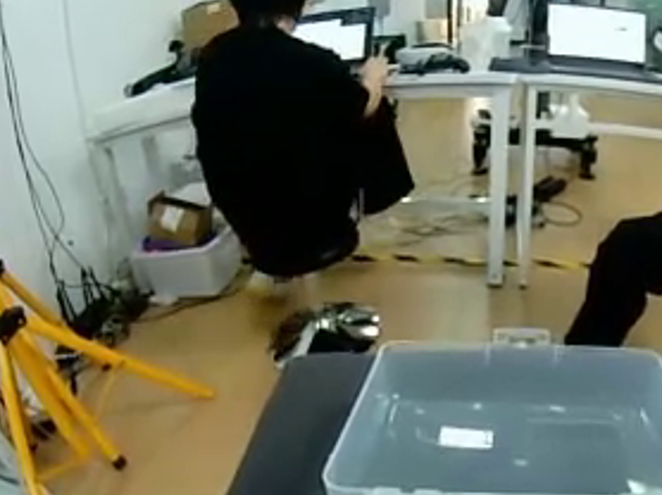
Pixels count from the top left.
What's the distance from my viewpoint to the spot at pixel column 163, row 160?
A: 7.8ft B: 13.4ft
A

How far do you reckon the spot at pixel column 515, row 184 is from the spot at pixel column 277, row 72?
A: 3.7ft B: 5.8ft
B

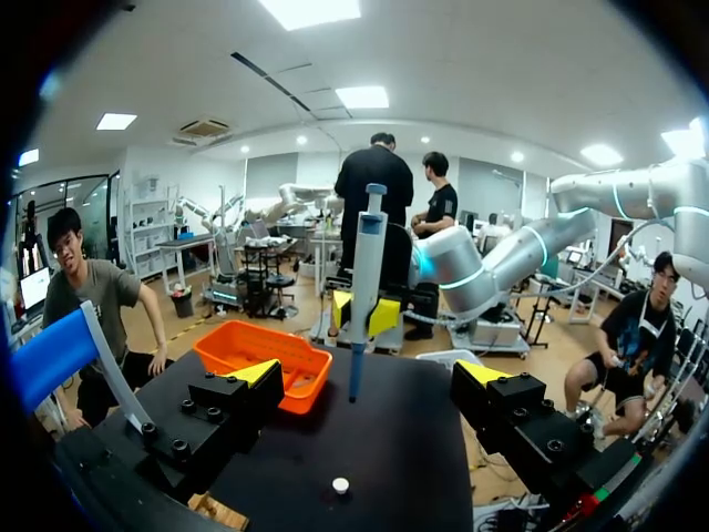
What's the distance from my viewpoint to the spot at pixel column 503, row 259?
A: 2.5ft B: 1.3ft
B

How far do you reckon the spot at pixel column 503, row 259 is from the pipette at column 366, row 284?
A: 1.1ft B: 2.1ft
A

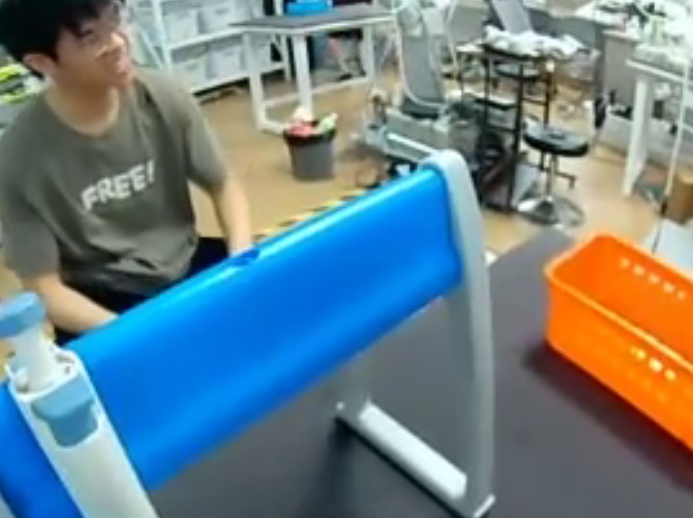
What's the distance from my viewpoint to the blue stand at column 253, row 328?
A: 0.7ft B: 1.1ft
A

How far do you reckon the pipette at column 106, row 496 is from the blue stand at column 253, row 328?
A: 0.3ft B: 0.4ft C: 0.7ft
A

